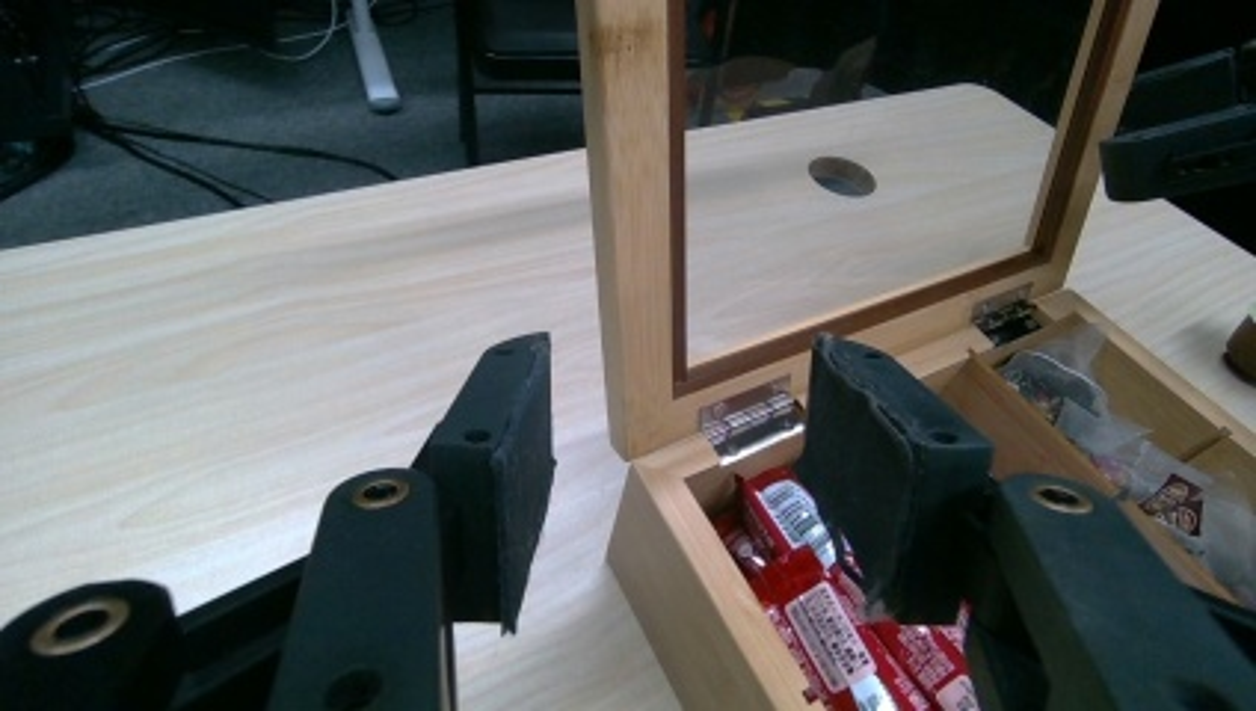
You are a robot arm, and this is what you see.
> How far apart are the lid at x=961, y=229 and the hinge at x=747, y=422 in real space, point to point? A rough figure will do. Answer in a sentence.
The actual distance between the lid at x=961, y=229 and the hinge at x=747, y=422 is close to 118 mm.
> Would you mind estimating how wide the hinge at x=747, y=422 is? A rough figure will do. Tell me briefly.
For the hinge at x=747, y=422, the width is 19 mm.
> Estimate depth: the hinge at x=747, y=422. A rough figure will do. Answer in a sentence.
From where the picture was taken, the hinge at x=747, y=422 is about 217 mm away.
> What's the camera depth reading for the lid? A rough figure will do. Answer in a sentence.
Looking through the camera, the lid is about 249 mm away.
